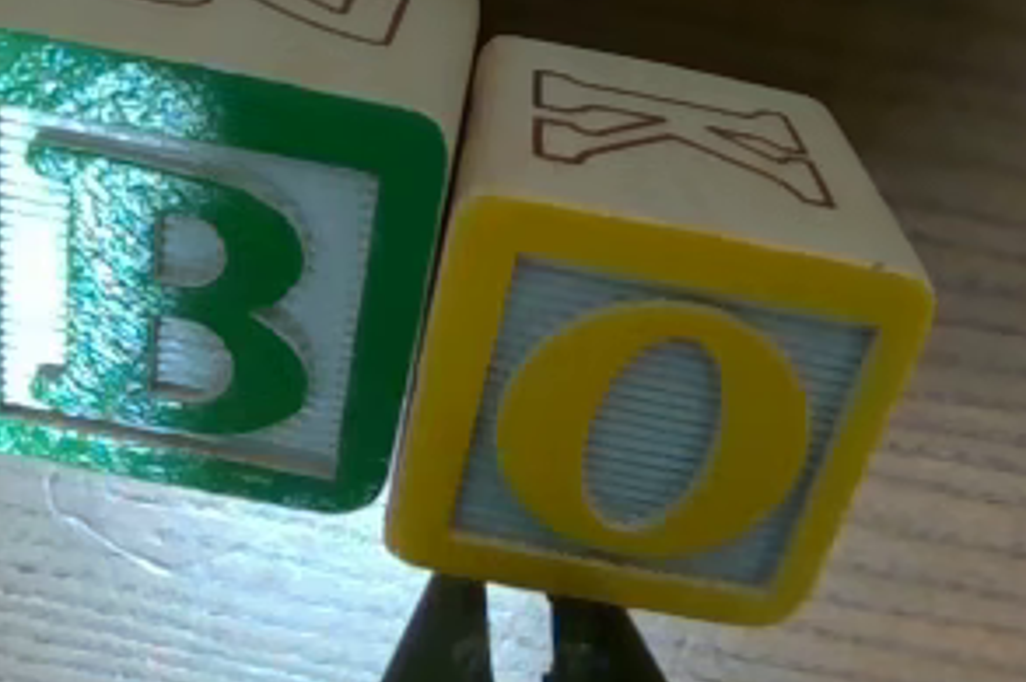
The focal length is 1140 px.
The physical width of the yellow-faced wooden cube at pixel <681, 320> comes out to 2.9 centimetres.
In the real scene, the yellow-faced wooden cube at pixel <681, 320> and the green block at pixel <183, 208> are separated by 3.0 centimetres, point to point.
The camera's distance to the green block at pixel <183, 208> comes out to 6.7 centimetres.
